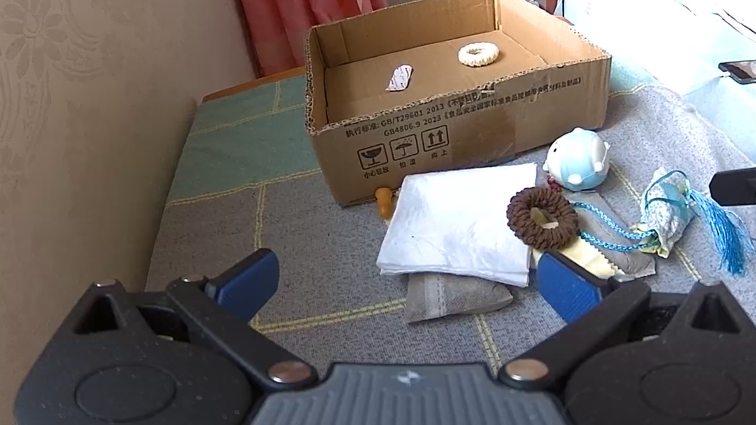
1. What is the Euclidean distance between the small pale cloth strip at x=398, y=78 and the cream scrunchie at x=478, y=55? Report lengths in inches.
about 3.6 inches
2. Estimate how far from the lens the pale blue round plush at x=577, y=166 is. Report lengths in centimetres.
about 27.3 centimetres
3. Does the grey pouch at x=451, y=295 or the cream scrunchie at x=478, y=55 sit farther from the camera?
the cream scrunchie
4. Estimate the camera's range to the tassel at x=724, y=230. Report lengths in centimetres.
about 22.8 centimetres
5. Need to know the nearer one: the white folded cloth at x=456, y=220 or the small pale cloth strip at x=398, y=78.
the white folded cloth
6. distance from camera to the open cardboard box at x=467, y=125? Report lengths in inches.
about 11.8 inches
